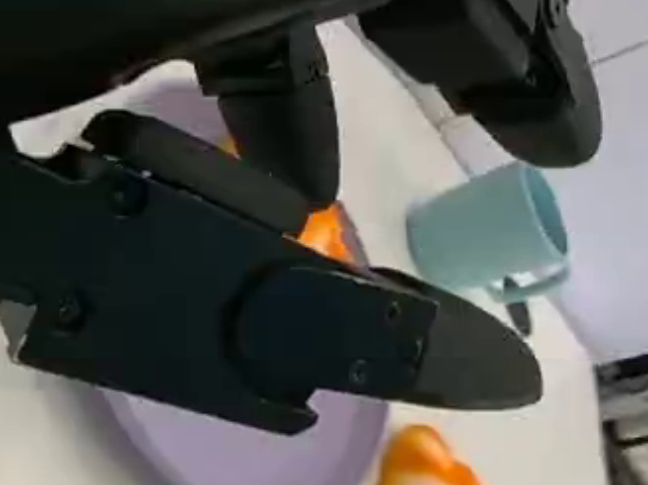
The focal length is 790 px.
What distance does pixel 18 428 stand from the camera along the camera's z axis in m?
0.273

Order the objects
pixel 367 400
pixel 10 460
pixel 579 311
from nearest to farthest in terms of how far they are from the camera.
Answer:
pixel 10 460 → pixel 367 400 → pixel 579 311

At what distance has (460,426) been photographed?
54.3 cm

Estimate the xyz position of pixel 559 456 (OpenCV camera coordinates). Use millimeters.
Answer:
(210, 192, 690)

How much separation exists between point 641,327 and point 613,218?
0.172 meters

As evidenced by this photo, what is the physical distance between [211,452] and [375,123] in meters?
0.336

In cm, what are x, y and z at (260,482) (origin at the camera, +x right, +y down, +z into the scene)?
(-2.5, 10.0, 34.3)

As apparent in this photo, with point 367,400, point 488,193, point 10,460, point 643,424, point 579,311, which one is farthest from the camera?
point 643,424

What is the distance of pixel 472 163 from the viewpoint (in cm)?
73.0

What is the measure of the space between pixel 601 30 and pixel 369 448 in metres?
0.395

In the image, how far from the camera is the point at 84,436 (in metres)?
0.292

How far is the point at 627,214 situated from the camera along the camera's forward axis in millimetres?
727

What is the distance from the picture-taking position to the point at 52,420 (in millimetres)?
284

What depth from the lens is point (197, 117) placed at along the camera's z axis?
0.383 meters

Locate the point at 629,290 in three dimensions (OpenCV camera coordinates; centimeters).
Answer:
(32.3, 5.2, 80.0)

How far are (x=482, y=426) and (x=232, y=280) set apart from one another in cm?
50.7

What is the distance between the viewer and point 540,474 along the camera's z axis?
63.3cm

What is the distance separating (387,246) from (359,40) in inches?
7.48

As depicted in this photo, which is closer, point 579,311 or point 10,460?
point 10,460

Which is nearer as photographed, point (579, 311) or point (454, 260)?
point (454, 260)

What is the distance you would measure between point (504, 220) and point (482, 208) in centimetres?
1.9

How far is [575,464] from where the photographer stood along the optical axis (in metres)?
0.715

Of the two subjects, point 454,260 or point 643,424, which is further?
point 643,424
